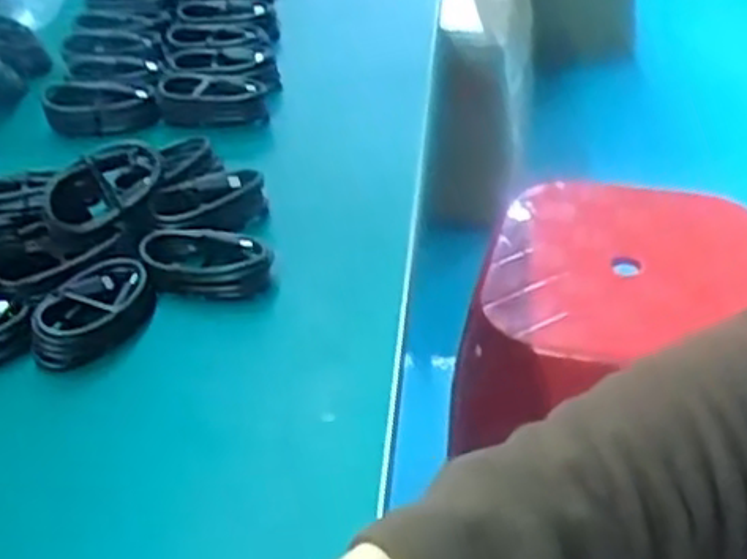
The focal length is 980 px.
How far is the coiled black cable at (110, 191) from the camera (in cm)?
55.3
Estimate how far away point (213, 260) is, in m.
0.536
